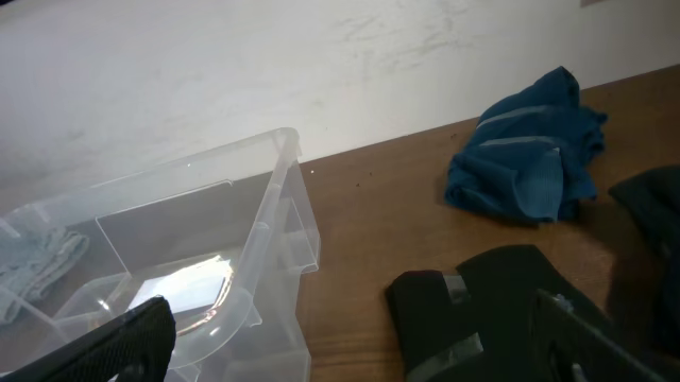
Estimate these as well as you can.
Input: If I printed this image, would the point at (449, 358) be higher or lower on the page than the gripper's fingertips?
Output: The point at (449, 358) is lower in the image.
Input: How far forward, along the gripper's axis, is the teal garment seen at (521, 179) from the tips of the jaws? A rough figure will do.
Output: For the fingertips to be even with the teal garment seen at (521, 179), the arm must advance 0.22m.
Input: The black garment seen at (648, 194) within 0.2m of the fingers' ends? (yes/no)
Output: No
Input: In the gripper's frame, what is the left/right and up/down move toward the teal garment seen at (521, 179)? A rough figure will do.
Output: The sideways and vertical offset from the gripper's axis to the teal garment seen at (521, 179) is 0.17m to the right and 0.05m down.
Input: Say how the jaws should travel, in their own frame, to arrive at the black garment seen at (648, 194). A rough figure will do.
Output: The fingertips will meet the black garment seen at (648, 194) after a gripper-frame move of 0.23m to the right, 0.04m down and 0.15m forward.
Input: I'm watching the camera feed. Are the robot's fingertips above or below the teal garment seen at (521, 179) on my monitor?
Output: The robot's fingertips appear below the teal garment seen at (521, 179) in the photo.
